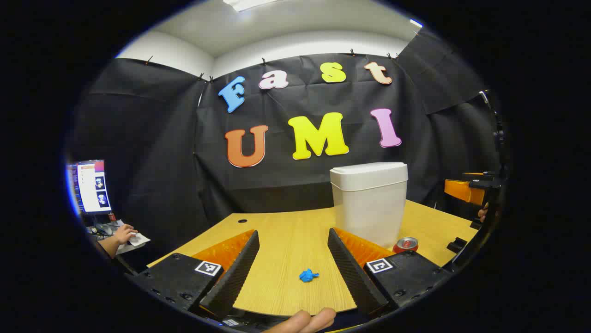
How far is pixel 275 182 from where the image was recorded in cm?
83.0

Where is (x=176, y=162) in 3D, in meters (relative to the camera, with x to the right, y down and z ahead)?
(-0.743, -0.054, 0.715)

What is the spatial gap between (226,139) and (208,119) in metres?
0.267

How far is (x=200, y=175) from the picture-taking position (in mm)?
848

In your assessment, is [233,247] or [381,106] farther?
[381,106]

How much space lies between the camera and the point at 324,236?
46.0cm

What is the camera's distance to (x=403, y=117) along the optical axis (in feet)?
2.348

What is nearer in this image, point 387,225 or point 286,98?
point 387,225

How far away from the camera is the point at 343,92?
85.8 centimetres

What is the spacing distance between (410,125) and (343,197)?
84.6 cm

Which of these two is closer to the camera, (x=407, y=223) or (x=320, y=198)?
(x=407, y=223)

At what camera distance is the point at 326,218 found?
62.7cm

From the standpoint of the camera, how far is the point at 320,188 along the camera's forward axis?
811 millimetres

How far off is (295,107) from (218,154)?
0.593 m

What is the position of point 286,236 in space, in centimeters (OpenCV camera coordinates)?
(-2.9, 27.9, 49.7)

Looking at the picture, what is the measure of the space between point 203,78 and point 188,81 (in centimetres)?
17.6

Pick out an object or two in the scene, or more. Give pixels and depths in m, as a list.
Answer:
- closed bin (370, 203): 0.286 m
- crumpled paper (308, 276): 0.250 m
- wooden counter (286, 231): 0.530 m

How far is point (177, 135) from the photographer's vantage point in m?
0.732
